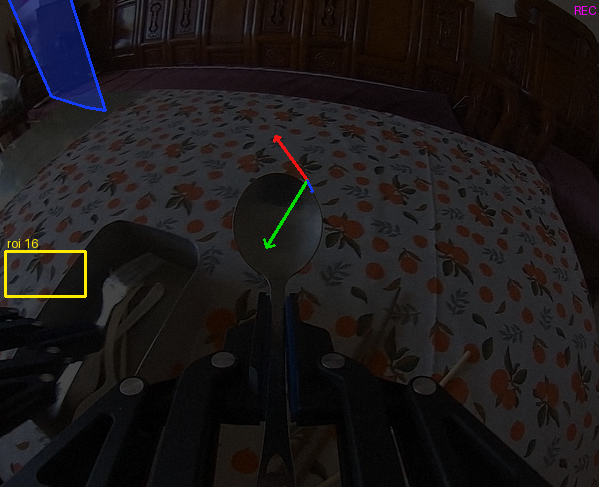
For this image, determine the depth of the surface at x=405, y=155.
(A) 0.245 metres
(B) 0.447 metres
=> B
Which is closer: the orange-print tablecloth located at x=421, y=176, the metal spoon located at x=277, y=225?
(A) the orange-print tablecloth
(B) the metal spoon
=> B
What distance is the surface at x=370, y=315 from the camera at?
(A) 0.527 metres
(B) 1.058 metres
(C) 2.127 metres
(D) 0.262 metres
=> D
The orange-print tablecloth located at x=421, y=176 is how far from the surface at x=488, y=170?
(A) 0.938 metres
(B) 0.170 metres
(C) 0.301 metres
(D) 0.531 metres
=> B
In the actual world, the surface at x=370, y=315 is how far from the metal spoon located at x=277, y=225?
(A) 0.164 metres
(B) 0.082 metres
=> A
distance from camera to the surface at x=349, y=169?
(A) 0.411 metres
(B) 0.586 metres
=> A
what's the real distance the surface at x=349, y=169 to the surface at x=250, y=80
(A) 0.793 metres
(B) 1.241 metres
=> A
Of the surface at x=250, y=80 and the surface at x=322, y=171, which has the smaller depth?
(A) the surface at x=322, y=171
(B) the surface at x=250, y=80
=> A
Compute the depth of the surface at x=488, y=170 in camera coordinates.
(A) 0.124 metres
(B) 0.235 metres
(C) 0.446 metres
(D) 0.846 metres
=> C
